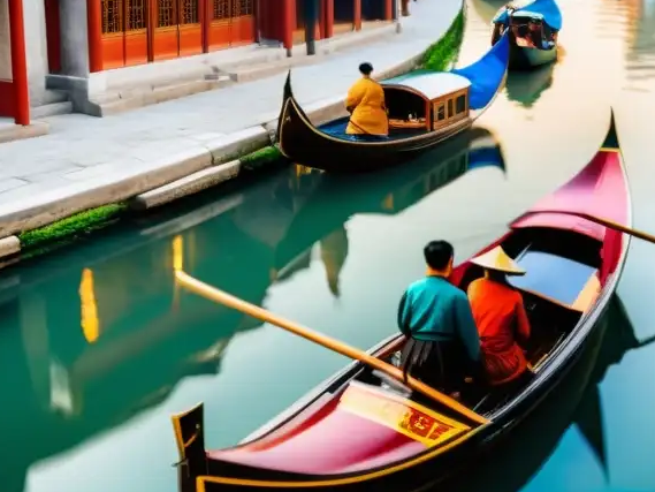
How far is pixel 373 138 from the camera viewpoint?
13671mm

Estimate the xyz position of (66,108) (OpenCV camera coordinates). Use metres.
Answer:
(-3.53, -1.85, 15.20)

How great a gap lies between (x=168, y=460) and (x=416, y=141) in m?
7.80

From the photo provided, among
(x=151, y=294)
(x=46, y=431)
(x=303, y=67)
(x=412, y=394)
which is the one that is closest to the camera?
(x=412, y=394)

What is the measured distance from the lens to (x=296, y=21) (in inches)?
813

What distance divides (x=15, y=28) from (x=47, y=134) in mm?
1323

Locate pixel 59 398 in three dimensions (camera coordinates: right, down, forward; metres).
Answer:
(-1.96, 1.11, 8.25)

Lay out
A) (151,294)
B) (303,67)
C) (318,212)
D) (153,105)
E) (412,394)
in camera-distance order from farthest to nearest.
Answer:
(303,67), (153,105), (318,212), (151,294), (412,394)

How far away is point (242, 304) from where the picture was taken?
22.9ft

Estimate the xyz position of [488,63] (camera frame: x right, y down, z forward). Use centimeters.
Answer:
(245, -276, 1703)

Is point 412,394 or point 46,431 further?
point 46,431

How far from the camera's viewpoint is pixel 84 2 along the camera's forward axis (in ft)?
50.1

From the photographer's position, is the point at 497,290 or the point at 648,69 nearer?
the point at 497,290

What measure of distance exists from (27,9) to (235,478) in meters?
11.3

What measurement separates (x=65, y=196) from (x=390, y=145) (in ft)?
14.5

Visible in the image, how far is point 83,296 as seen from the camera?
33.0 ft

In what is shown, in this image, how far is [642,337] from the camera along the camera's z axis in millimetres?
9100

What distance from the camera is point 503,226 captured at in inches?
481

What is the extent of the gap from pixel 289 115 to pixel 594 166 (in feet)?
12.1

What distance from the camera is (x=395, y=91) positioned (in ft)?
48.8

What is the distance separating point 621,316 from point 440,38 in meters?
14.8

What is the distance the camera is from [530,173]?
14552 millimetres

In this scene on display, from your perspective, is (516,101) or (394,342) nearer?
(394,342)
